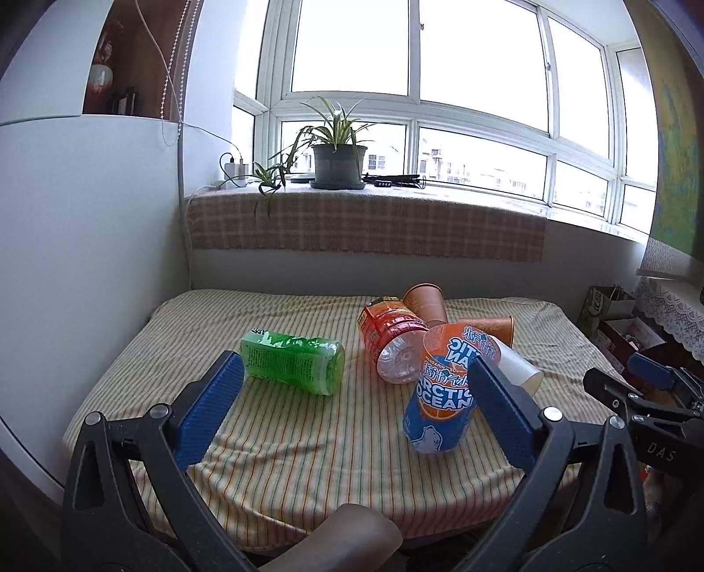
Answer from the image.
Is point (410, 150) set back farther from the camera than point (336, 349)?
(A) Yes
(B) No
A
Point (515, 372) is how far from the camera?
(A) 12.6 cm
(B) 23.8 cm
B
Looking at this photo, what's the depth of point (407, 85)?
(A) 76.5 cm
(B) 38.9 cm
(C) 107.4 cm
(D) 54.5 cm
C
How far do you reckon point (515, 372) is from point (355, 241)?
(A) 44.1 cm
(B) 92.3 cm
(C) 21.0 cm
A
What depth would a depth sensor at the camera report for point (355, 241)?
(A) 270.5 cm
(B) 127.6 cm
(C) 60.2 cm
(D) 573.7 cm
C
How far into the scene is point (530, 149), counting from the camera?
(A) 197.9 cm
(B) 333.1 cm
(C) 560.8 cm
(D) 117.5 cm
D
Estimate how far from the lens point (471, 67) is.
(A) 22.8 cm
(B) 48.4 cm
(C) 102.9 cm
C
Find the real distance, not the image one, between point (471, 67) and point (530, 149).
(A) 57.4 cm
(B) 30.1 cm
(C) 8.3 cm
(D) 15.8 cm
A
